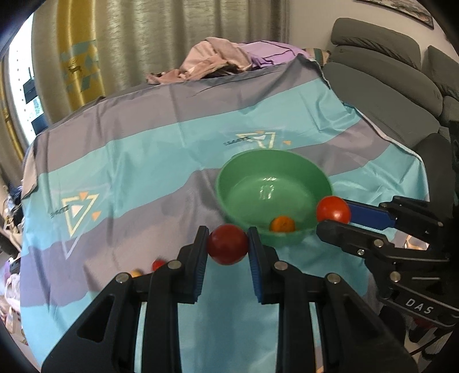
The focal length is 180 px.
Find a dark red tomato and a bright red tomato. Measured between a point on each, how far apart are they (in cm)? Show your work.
Dark red tomato: at (227, 244), depth ≈ 10.2 cm
Bright red tomato: at (333, 209), depth ≈ 11.0 cm
Difference in the image plane ≈ 7.8 cm
Depth difference = 11.0 − 10.2 = 0.8 cm
Distance = √(difference in the image plane² + depth difference²) = √(7.8² + 0.8²) = 7.8 cm
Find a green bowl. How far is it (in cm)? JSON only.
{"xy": [244, 178], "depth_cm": 36.8}
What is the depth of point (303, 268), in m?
0.244
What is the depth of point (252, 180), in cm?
37.5
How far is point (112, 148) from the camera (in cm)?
41.0
